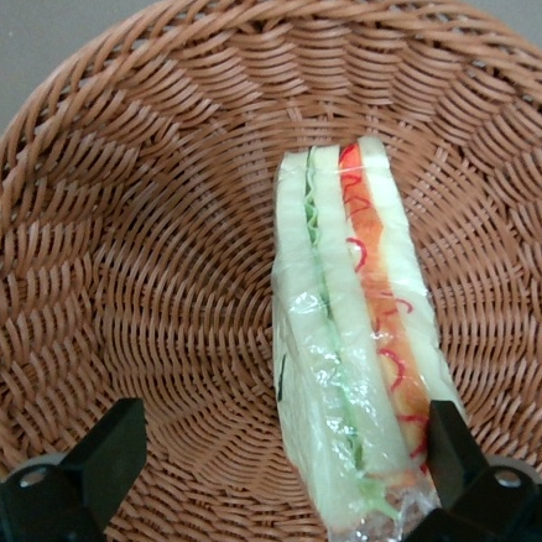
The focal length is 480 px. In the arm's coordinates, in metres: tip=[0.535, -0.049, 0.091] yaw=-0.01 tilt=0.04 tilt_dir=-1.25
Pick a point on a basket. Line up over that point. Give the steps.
Basket: at (114, 253)
Spot straight below the gripper: (289, 407)
Offset right in the image ≈ -0.088 m
Offset up in the image ≈ 0.039 m
Image right, in the arm's axes = (cos(yaw), sin(yaw)) = (cos(-0.01), sin(-0.01)) = (1.000, -0.010)
Image up, in the arm's axes = (-sin(yaw), cos(yaw)) = (0.010, 1.000)
Move = offset right × image right + offset up × image up = -0.088 × (1.000, -0.010) + 0.039 × (0.010, 1.000) = (-0.088, 0.040) m
Goal = tip + move = (0.535, -0.049) + (-0.088, 0.040) = (0.447, -0.009) m
Distance to move = √((-0.088)² + 0.040²) = 0.097 m
Lined up before moving (within 0.02 m)? 0.097 ≥ 0.02, so no
